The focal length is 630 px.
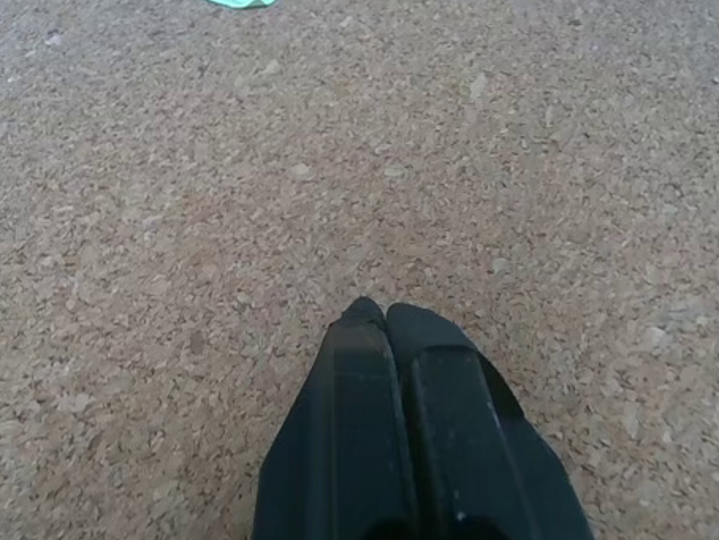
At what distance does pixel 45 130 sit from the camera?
0.140 m

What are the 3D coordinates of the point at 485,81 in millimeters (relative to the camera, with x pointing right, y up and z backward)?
(29, 43, -144)

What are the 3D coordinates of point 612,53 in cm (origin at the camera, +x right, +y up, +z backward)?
(6.0, 5.1, -14.9)

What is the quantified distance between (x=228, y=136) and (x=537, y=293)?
0.241ft

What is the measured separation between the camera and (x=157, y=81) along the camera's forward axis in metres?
0.149

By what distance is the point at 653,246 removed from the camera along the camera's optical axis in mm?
116

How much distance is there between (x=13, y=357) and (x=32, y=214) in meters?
0.033

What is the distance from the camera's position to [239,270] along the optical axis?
0.379ft

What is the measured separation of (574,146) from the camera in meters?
0.132

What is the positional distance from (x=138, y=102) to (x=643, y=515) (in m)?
0.131

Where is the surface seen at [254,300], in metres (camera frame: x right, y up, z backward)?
(-0.019, -0.005, -0.111)

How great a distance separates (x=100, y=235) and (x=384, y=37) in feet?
0.277

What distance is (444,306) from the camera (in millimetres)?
110

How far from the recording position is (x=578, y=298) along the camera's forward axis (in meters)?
0.110

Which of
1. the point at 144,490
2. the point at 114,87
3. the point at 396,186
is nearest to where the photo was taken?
the point at 144,490

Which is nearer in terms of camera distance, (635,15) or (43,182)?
(43,182)

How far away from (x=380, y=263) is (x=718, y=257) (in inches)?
2.40

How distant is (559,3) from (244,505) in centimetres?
14.3

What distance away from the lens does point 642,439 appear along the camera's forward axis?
9.5 cm

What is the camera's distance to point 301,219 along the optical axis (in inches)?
4.81

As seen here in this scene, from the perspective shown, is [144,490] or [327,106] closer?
[144,490]

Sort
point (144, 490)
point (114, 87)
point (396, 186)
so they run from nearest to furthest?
point (144, 490)
point (396, 186)
point (114, 87)
